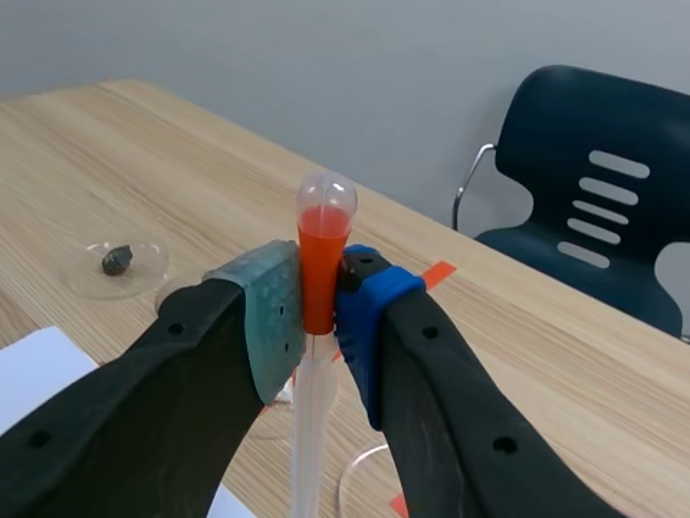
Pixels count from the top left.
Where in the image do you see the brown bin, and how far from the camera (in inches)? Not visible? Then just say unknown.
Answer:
unknown
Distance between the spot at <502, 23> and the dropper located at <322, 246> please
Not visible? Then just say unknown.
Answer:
roughly 43.0 inches
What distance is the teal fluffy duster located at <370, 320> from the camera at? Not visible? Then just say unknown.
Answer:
unknown
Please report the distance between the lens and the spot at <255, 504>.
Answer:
roughly 13.8 inches
